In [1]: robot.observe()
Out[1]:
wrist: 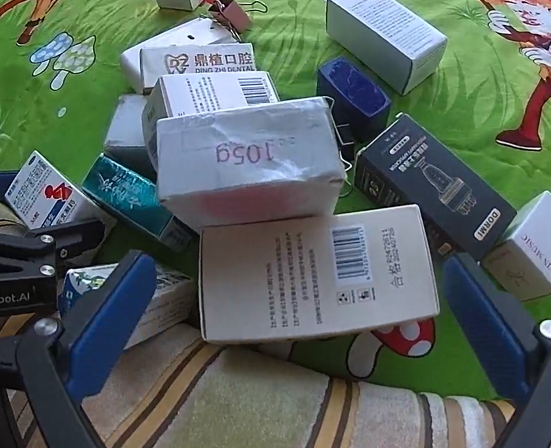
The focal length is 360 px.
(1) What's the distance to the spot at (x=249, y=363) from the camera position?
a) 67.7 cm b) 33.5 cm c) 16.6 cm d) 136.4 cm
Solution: c
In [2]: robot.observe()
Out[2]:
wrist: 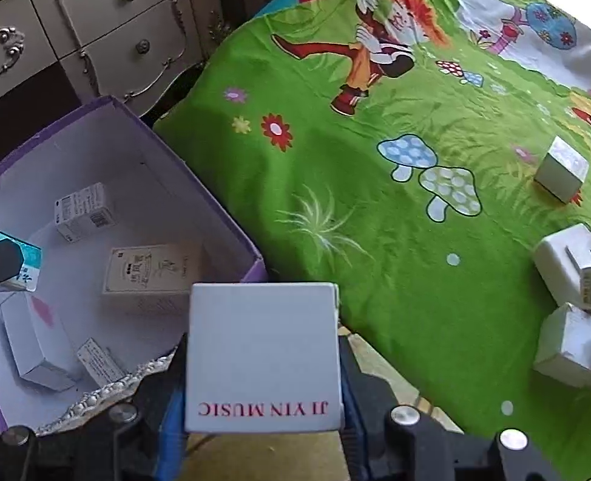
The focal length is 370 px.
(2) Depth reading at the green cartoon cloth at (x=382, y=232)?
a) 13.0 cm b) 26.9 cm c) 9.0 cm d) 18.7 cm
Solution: b
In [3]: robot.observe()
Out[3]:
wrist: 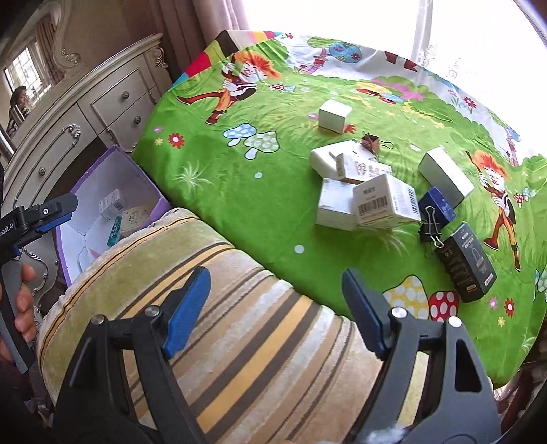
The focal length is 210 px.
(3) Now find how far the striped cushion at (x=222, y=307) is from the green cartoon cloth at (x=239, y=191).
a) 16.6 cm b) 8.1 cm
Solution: a
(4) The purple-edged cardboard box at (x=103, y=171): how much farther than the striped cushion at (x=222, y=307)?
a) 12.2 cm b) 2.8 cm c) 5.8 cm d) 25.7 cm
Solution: d
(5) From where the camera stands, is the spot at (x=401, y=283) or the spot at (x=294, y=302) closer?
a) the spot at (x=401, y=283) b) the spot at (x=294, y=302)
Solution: b
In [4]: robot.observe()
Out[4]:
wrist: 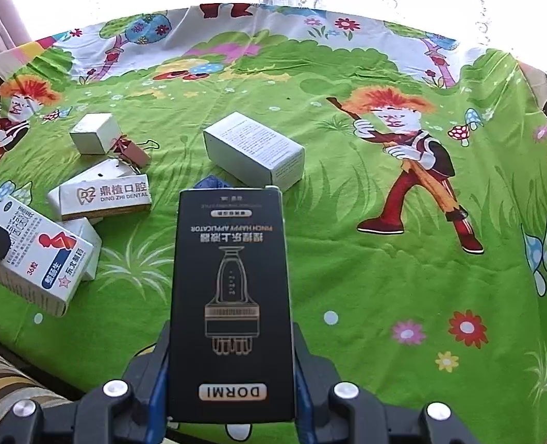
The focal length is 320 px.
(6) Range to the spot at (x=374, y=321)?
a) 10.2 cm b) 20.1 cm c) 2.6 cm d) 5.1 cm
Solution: b
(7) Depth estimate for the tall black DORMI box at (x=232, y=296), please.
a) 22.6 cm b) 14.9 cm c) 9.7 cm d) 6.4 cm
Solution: c
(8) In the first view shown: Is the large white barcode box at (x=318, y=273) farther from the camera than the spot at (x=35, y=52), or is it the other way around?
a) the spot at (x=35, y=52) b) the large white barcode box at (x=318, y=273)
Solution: a
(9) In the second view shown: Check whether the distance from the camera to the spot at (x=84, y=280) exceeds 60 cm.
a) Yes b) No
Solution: b
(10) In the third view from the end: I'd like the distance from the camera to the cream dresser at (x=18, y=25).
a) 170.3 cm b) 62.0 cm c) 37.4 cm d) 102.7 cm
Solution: c
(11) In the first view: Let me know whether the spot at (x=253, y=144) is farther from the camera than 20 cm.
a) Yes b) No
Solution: b
